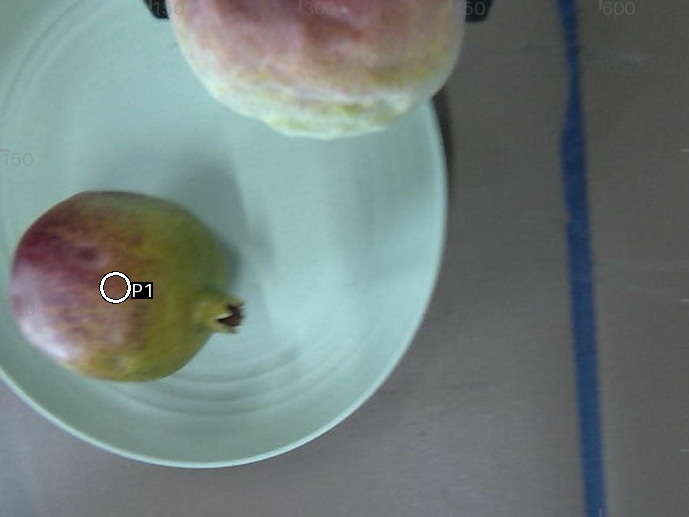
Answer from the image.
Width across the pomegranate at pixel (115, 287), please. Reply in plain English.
Best guess: 77 millimeters.
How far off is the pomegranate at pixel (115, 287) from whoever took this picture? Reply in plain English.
Roughly 209 millimeters from the viewpoint.
